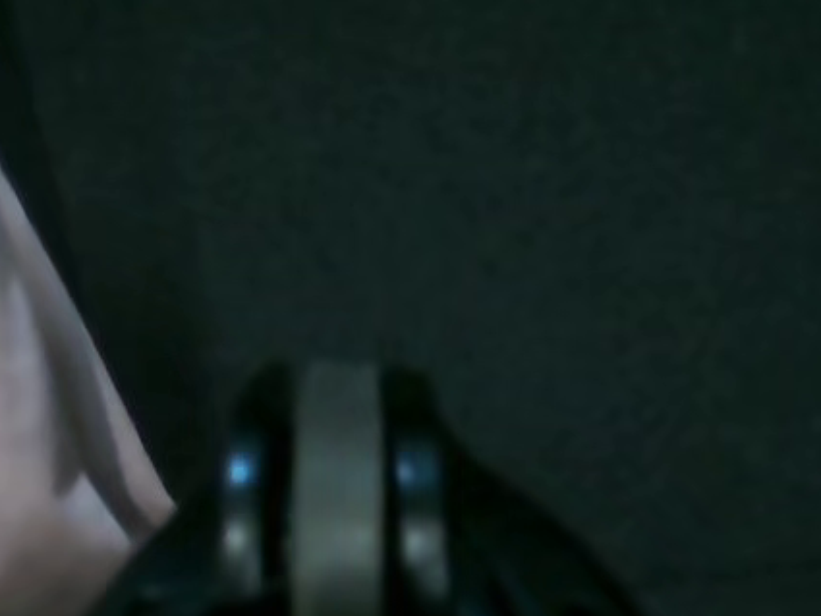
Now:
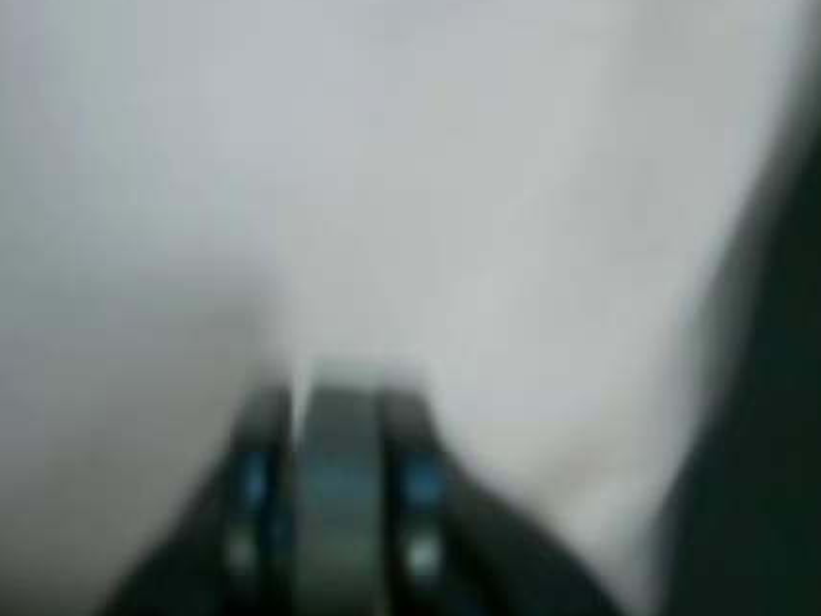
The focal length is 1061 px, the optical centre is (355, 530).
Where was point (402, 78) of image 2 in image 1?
out of view
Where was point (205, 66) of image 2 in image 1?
out of view
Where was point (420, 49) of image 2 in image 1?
out of view
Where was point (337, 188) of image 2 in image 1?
out of view
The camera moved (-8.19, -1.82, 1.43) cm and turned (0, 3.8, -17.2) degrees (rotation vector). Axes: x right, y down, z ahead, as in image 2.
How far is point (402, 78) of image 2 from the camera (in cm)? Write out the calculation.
Match in image 1: out of view, so can't triangulate
Depth ≈ 17.1 cm
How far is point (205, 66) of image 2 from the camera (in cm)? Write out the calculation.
Match in image 1: out of view, so can't triangulate
Depth ≈ 17.5 cm
